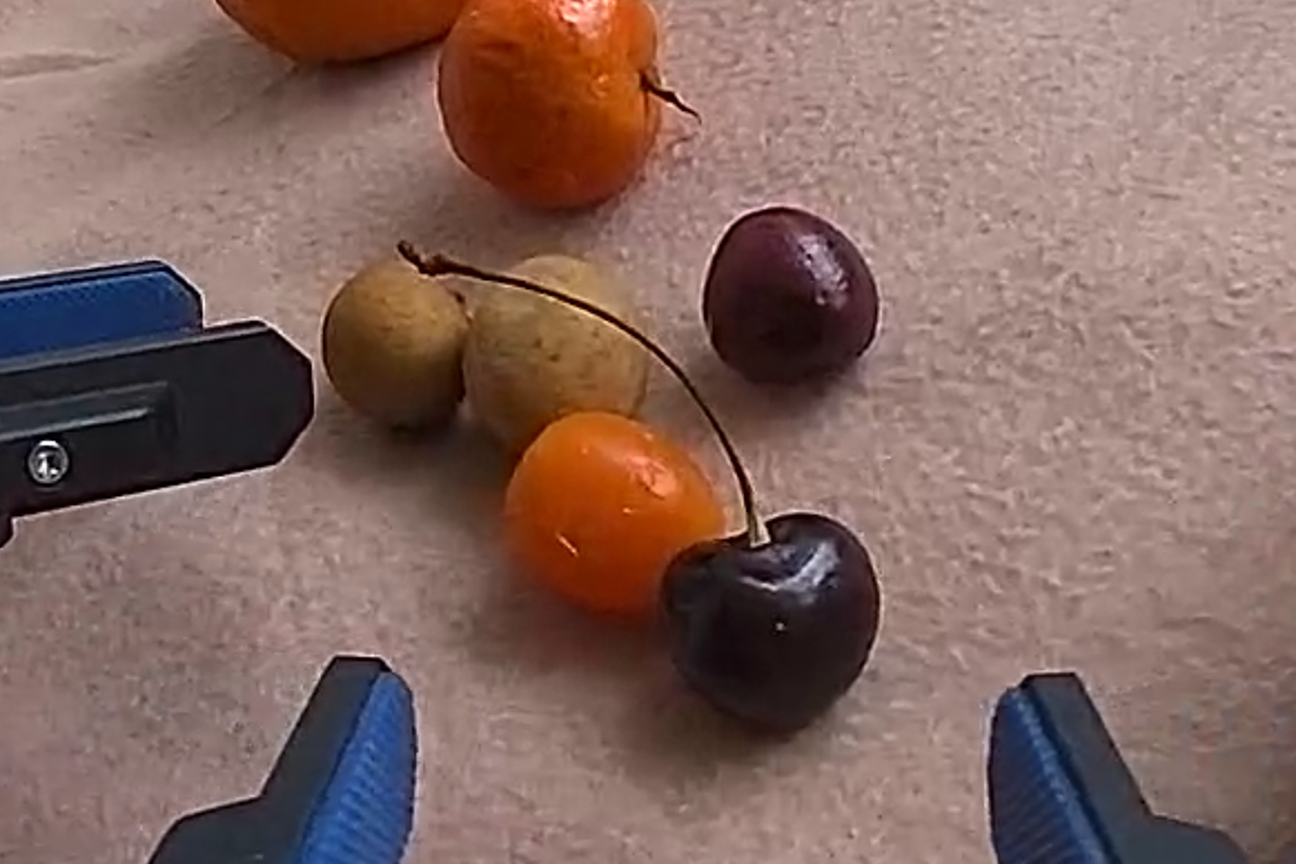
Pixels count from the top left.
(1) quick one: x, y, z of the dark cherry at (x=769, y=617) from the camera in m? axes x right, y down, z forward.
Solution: [0.009, 0.029, 0.149]
